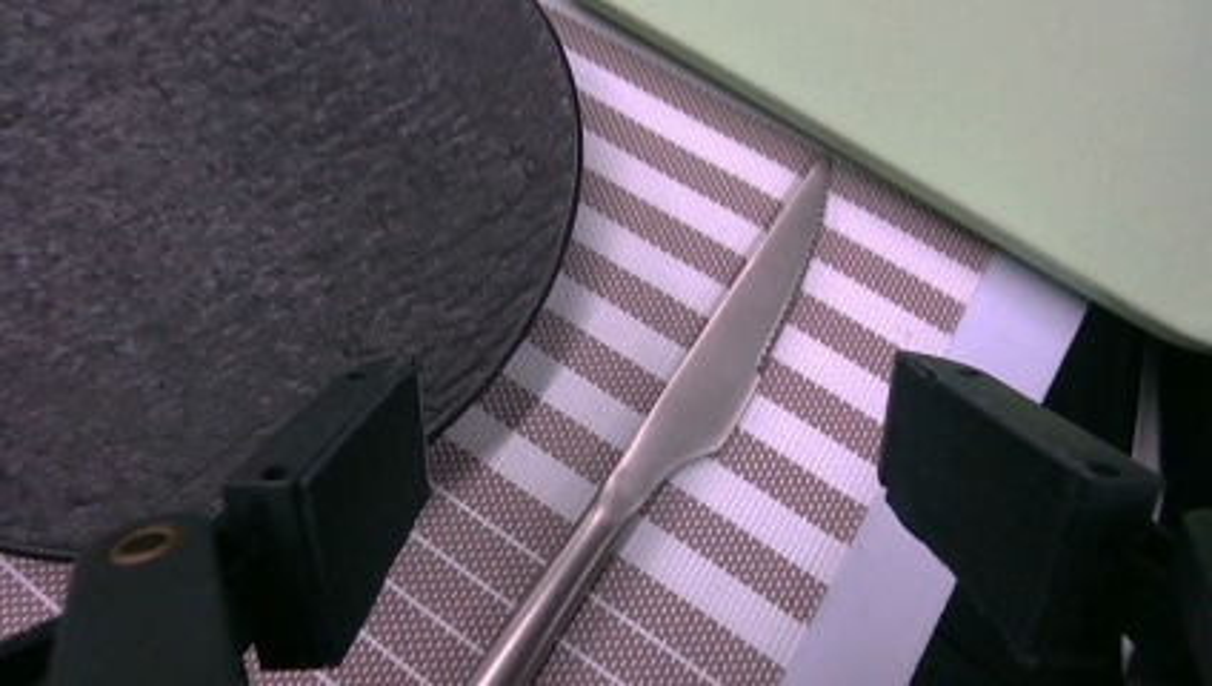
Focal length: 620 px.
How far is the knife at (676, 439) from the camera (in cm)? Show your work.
Actual size ≈ 1.8 cm
Edge pixels: (646, 419), (701, 456)
Apparent size = √((701 - 646)² + (456 - 419)²) = 66 px
Depth = focal length · actual size / apparent size = 620 · 1.8 / 66 = 16.9 cm
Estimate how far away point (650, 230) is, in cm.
19.3
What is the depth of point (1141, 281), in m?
0.184
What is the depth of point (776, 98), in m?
0.198
